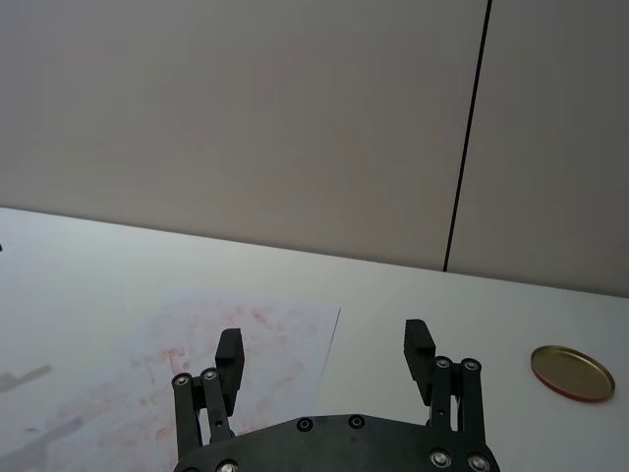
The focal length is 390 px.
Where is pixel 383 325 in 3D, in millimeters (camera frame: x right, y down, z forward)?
(77, 97, 420)

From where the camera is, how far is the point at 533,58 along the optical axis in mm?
396

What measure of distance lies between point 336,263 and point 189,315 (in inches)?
8.18

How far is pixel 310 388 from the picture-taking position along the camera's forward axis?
0.342 m

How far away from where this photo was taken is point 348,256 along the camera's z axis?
55.4 cm

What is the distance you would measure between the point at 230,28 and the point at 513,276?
47.2 cm

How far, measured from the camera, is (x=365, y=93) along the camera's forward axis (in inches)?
17.90

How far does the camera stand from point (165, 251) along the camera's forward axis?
557 mm

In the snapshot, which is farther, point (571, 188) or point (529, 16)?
point (571, 188)

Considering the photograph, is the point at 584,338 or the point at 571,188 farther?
the point at 571,188

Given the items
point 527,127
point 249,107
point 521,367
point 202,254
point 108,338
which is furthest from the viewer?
point 202,254

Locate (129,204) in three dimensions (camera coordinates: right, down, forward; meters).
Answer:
(-0.293, -0.052, 0.615)

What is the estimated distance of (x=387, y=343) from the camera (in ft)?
1.295

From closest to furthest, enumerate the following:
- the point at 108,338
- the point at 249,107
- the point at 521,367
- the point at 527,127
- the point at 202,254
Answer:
the point at 521,367 → the point at 108,338 → the point at 527,127 → the point at 249,107 → the point at 202,254

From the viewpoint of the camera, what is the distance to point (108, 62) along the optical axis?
0.522 metres

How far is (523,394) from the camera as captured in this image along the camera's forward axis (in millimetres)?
338

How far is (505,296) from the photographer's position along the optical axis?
46.8cm

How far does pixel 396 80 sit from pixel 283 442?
42.6 centimetres

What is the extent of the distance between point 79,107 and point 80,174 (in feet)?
0.355

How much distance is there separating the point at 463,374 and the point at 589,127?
397mm

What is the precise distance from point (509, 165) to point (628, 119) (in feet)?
0.381

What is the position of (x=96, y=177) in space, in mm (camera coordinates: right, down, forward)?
(-342, -93, 610)

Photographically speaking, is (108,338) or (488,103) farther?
(488,103)
